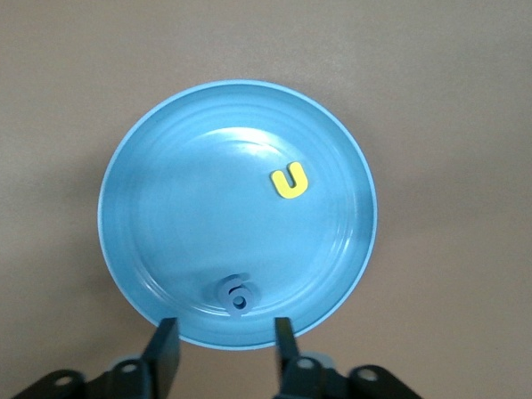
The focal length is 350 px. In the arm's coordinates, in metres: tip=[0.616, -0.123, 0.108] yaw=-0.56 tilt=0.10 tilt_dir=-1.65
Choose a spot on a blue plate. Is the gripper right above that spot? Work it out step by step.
Blue plate: pixel (222, 246)
Going straight down, the gripper lands at: (226, 255)
Error right in the image ~ -0.003 m
Error up in the image ~ 0.007 m
Image right, in the arm's axes = (cos(yaw), sin(yaw)) = (cos(-0.56), sin(-0.56)) = (0.847, -0.531)
Image up, in the arm's axes = (-sin(yaw), cos(yaw)) = (0.531, 0.847)
Move = error right * image right + error up * image up = -0.003 * (0.847, -0.531) + 0.007 * (0.531, 0.847) = (0.001, 0.008) m
New position = tip + move = (0.616, -0.123) + (0.001, 0.008) = (0.617, -0.115) m
Distance to move = sqrt(0.001**2 + 0.008**2) = 0.008 m
Lined up (within 0.02 m)? 0.008 < 0.02, so yes
